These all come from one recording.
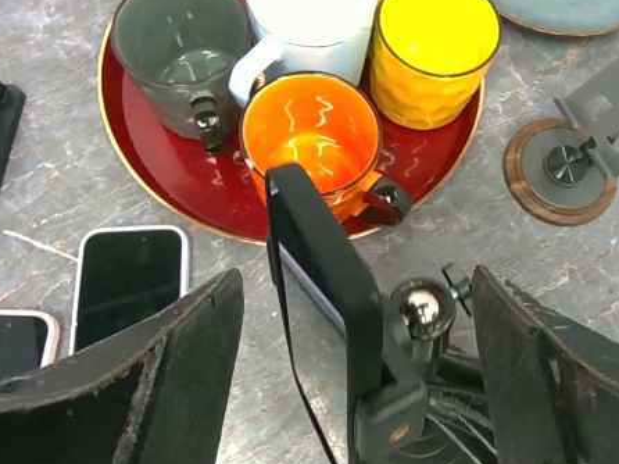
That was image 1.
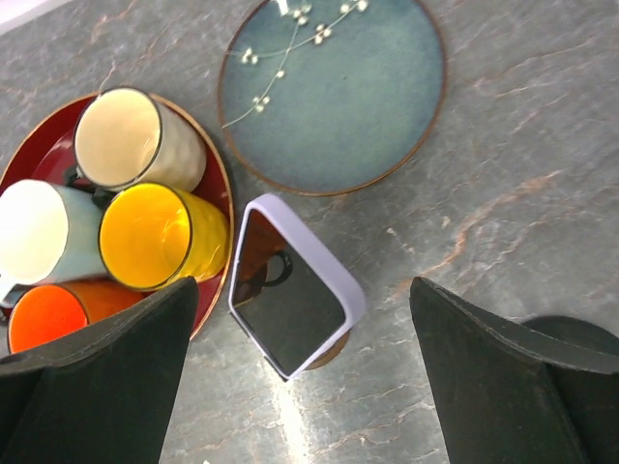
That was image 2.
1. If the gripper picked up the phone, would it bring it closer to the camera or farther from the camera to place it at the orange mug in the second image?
Farther
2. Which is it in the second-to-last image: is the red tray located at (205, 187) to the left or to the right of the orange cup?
Left
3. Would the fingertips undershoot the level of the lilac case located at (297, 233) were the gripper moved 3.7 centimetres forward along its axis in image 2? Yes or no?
No
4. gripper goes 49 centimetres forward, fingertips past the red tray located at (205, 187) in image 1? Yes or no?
Yes
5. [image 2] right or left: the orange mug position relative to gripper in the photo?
Left
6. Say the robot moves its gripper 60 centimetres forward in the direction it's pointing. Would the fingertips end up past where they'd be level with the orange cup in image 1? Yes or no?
Yes
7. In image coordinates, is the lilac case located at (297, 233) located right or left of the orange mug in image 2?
Right
